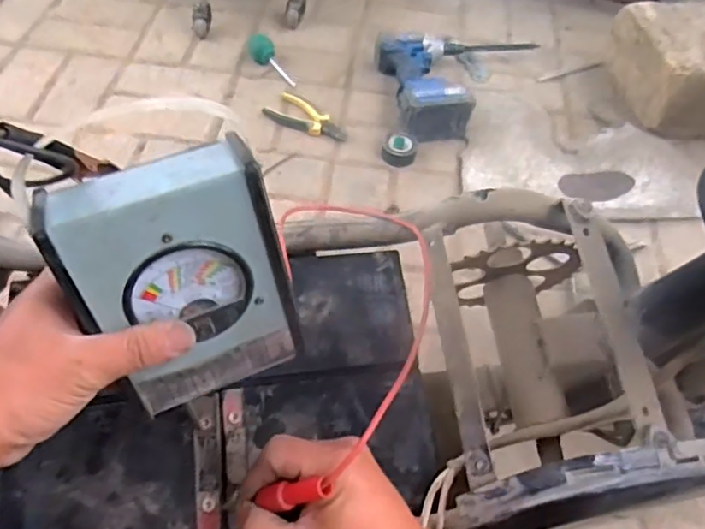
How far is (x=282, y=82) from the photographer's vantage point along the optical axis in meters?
1.044

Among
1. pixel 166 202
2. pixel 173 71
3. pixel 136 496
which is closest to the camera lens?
pixel 166 202

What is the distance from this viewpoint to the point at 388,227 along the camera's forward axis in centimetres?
48.5

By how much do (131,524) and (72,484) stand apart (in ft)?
0.158

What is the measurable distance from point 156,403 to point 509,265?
0.282 m

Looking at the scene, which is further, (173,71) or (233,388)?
(173,71)

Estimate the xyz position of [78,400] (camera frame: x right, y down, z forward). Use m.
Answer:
(-0.139, 0.069, 0.303)

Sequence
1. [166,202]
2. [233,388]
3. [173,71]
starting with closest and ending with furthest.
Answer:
[166,202], [233,388], [173,71]

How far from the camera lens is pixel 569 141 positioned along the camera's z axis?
994mm

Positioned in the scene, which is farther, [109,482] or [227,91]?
[227,91]

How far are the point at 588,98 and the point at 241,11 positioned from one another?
67.6 cm

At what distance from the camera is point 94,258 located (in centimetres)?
29.3

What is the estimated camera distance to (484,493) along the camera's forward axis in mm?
368

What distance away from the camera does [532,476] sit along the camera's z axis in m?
0.354

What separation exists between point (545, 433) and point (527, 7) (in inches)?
43.17

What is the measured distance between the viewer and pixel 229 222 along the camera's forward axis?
1.022ft

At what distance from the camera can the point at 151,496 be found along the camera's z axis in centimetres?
39.0

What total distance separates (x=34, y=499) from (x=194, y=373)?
14.7 cm

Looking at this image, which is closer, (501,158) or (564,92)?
(501,158)

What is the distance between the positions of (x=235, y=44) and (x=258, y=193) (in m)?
0.905

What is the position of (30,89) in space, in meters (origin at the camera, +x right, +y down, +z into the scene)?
(-0.533, -0.290, 0.991)

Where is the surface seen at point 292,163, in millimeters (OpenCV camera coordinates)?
(-94, -157, 936)

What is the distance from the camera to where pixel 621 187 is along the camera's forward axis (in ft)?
2.969
